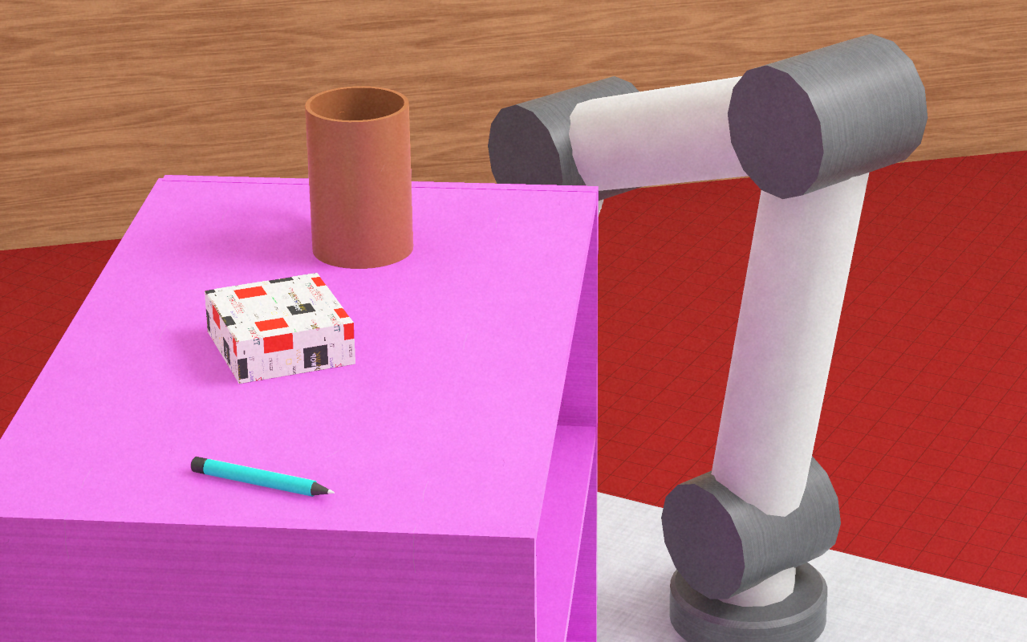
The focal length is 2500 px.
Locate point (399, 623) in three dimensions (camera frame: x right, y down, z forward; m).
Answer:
(-0.063, 0.167, 1.379)

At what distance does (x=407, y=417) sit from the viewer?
1.478 meters

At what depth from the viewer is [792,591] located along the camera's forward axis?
1.973 metres

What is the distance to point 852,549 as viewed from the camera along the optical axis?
3.692m

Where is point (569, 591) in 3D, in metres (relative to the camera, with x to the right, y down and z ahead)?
(0.037, 0.180, 1.659)

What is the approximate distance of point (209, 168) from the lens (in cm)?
475.8

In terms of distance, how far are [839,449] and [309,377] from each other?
2.535 meters

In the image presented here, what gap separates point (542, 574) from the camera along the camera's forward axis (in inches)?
66.15

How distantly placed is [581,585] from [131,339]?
1.634 ft

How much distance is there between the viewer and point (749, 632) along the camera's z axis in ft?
6.348

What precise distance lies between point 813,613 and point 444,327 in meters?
0.510

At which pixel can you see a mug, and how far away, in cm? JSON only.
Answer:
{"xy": [359, 176], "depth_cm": 164.6}

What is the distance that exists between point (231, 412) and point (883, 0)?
3619mm

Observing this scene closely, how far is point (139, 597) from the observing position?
138.9 cm

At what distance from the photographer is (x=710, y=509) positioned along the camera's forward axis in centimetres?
191.5

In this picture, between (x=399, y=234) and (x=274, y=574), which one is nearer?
(x=274, y=574)

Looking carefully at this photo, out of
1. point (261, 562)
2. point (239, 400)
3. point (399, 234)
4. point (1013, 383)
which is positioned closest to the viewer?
point (261, 562)
